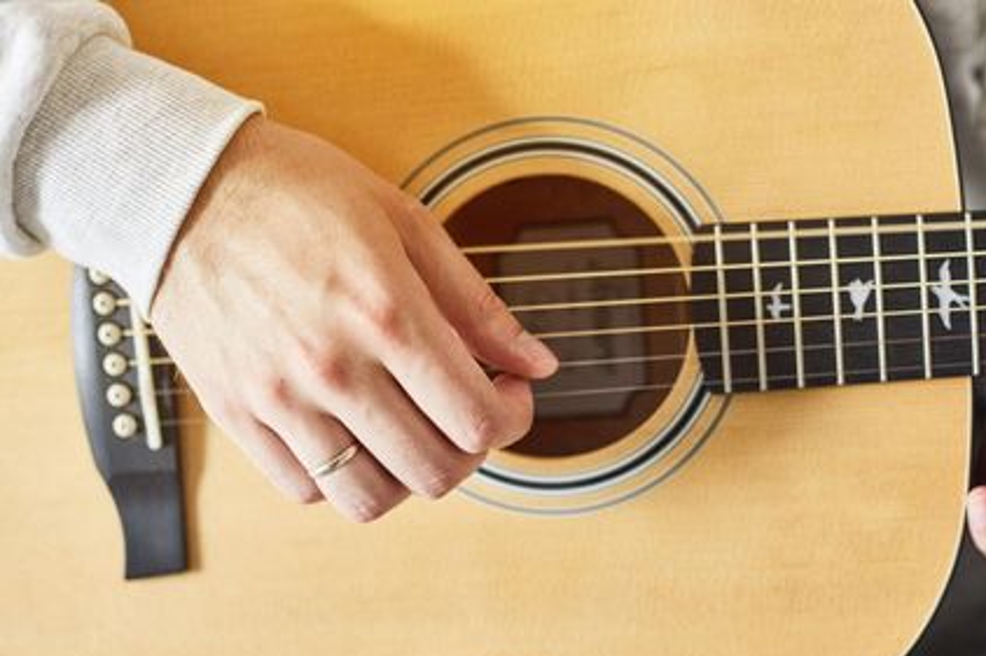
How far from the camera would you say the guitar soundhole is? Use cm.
68.7 centimeters.
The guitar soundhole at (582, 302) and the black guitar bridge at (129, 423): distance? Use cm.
16.7 centimeters.
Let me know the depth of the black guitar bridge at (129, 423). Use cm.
67.7 centimeters.
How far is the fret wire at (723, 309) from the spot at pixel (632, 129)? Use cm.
7.1 centimeters.
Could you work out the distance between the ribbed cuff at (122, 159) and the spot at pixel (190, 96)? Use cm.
3.0 centimeters.
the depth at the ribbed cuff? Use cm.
61.7 centimeters.
